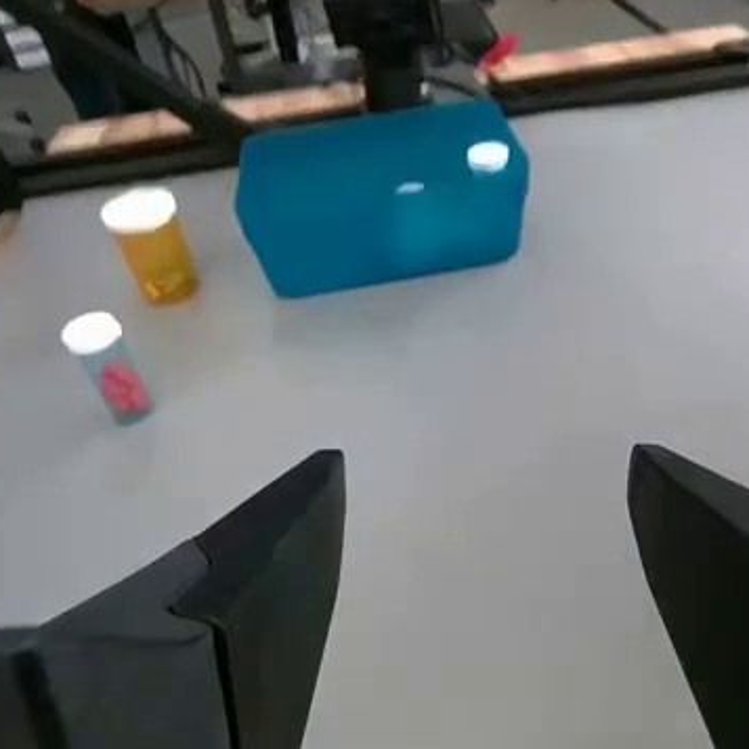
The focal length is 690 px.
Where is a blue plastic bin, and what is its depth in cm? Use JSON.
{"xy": [401, 202], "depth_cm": 40.6}
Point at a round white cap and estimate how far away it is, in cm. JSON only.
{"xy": [139, 210], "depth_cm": 42.7}
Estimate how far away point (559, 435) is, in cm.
34.0
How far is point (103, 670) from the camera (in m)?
0.042
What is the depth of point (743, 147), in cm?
53.6
